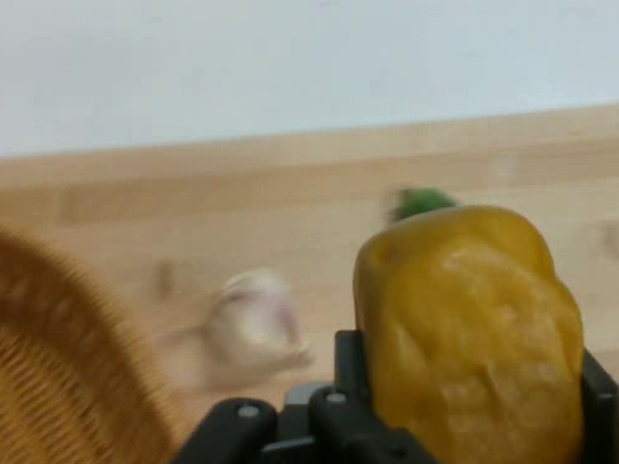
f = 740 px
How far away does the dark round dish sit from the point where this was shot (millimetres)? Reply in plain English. This photo doesn't show any dark round dish.
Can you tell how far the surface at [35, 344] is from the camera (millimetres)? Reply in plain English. 383 mm.
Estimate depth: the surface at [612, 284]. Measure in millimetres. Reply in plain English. Somewhere near 401 mm.
